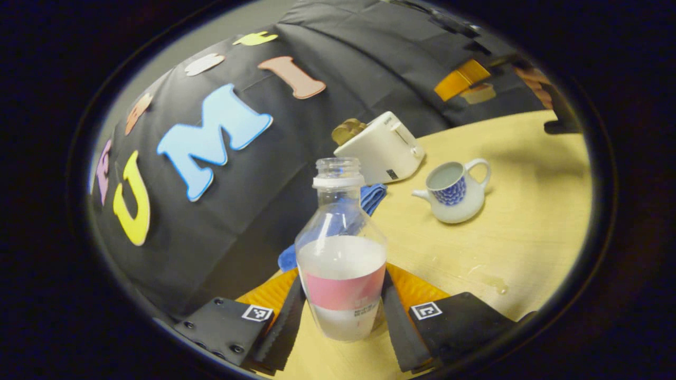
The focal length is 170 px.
Locate the lidless teapot and estimate the distance from the camera (mm). Answer: 454,192, 173 millimetres
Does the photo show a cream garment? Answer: no
Depth estimate for the surface at 361,126, please. (in mm) Answer in a sentence. Answer: The distance from the camera to the surface at 361,126 is 376 millimetres.
Given 700 millimetres, is the surface at 231,274 nearer the camera than that? Answer: yes
